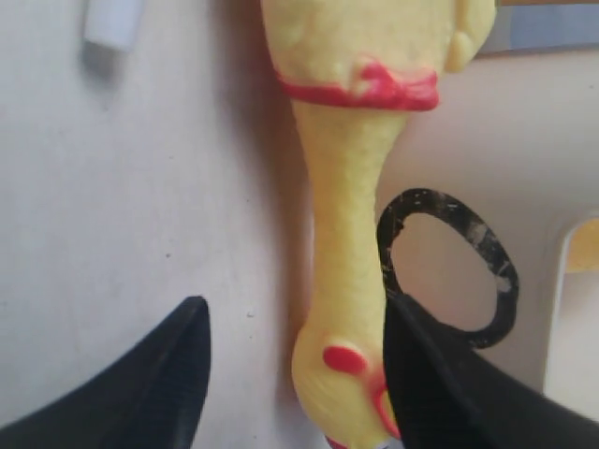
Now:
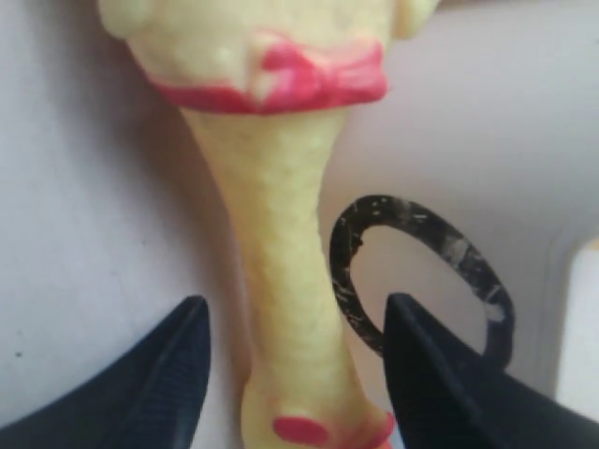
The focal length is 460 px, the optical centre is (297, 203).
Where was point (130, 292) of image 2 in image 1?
[233, 234]
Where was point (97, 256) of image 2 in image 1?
[219, 202]
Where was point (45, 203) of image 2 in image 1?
[196, 156]
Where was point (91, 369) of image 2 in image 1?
[203, 283]
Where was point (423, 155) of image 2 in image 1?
[460, 160]
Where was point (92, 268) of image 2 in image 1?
[214, 210]
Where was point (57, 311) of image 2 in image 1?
[191, 233]
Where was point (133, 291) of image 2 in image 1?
[235, 234]
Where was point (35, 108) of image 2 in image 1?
[202, 91]
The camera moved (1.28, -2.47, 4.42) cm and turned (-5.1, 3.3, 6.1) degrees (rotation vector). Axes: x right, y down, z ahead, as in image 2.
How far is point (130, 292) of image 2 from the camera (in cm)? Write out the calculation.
In image 1: (233, 234)
Lens distortion: small
Without the rotation = (233, 234) rotated by (5.1, -3.3, -6.1) degrees = (208, 201)
Disparity in y = 201 - 292 = -91 px
Pixels from centre = 201 - 203 = -2 px
Depth = (focal length * move down - pixels from centre * move ahead) / disparity = (460 * (-2.47) - (-2) * 4.42) / (-91) = (-1136.2 - (-8.84)) / (-91) = -1127.36 / (-91) = 12.4 cm
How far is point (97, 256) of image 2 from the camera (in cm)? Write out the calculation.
In image 1: (219, 202)
Lens distortion: small
Without the rotation = (219, 202) rotated by (5.1, -3.3, -6.1) degrees = (189, 171)
Disparity in x = 189 - 97 = 92 px
Pixels from centre = 189 - 297 = -108 px
Depth = (focal length * move right - pixels from centre * move ahead) / disparity = (460 * 1.28 - (-108) * 4.42) / 92 = (588.8 - (-477.36)) / 92 = 1066.16 / 92 = 11.6 cm
